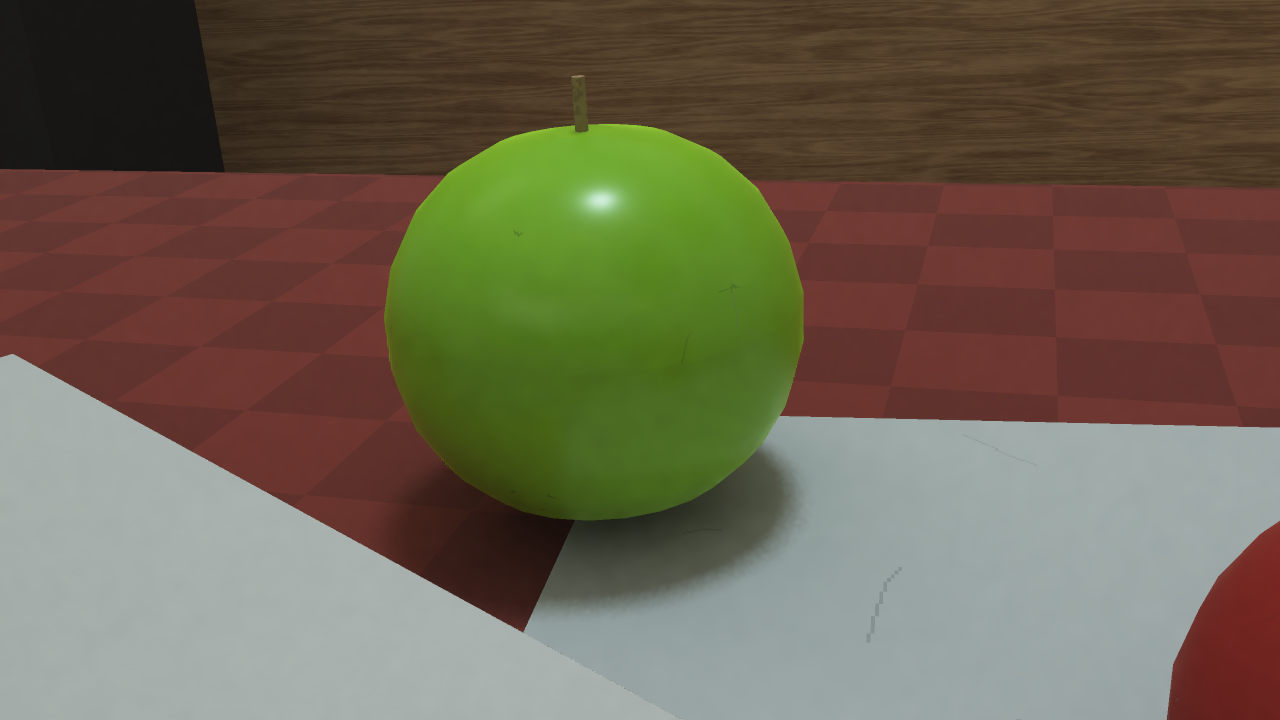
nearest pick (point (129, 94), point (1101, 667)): Point (1101, 667)
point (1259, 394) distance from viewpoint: 30.4 cm
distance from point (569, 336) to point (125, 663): 10.3 cm
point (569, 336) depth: 21.8 cm
